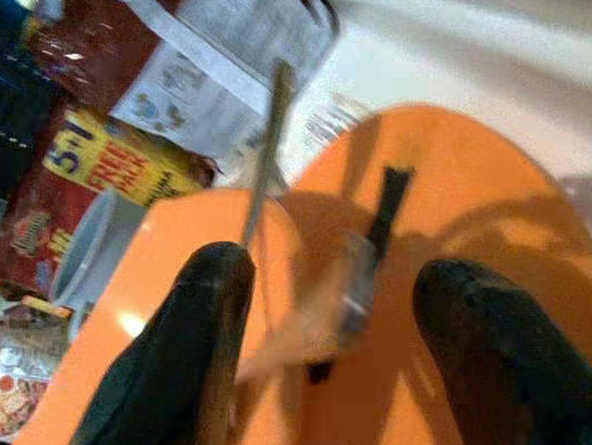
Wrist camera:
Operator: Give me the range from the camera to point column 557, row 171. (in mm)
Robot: About 141 millimetres
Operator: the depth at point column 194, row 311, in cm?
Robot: About 7.0 centimetres
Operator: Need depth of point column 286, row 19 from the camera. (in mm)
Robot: About 298 millimetres
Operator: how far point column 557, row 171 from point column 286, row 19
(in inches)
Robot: About 8.4 inches
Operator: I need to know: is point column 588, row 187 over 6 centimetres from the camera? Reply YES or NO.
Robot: YES
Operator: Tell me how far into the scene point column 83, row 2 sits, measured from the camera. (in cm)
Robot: About 27.8 centimetres
